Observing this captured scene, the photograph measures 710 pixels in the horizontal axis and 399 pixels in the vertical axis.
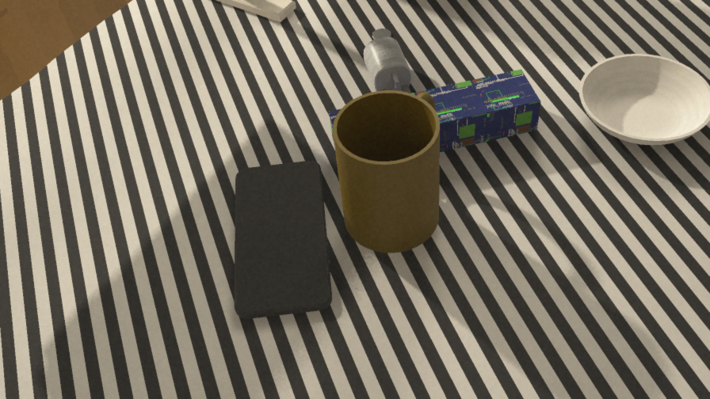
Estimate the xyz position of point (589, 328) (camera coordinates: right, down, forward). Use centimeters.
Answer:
(17.7, 9.7, 60.2)

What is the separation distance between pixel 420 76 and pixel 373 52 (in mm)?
57

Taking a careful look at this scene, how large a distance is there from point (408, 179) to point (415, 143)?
75 mm

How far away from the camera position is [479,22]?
2.816 ft

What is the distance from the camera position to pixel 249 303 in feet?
2.064

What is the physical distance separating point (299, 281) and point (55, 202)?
0.254m

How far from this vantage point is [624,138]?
2.290 feet

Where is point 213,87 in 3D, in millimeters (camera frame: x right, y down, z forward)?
(-145, -115, 819)

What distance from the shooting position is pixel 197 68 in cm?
84.2

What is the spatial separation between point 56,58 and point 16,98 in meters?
0.068

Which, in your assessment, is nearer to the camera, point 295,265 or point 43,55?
point 295,265

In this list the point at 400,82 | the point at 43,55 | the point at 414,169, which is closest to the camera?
the point at 414,169

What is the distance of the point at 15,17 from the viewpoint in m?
0.668

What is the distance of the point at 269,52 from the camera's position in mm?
851

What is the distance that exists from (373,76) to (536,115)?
16.1 cm

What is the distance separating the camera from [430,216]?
651mm

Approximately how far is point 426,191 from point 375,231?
0.055 metres

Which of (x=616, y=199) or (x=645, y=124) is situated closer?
(x=616, y=199)

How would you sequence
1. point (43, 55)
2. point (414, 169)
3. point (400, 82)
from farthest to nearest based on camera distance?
point (400, 82) → point (43, 55) → point (414, 169)

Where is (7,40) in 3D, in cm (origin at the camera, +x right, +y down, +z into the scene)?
(-29.1, -13.3, 66.9)

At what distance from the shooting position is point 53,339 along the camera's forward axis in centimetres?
63.0

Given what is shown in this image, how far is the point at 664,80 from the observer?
0.758 meters

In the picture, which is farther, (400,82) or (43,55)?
(400,82)
